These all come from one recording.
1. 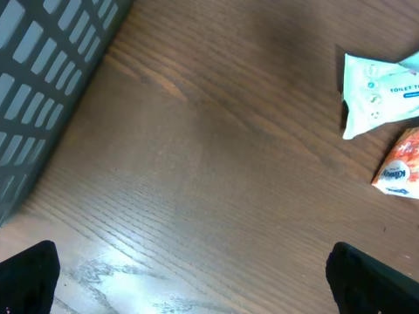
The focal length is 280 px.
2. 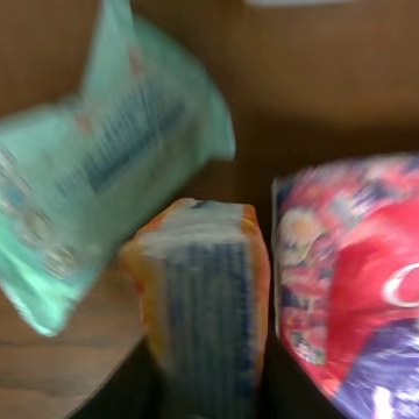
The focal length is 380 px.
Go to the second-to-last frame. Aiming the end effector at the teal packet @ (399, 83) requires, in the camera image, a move up.
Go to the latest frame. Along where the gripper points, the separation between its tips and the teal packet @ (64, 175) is 6.3 cm.
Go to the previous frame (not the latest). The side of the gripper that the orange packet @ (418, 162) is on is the right.
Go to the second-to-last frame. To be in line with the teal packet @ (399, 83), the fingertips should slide 20.4 cm right.
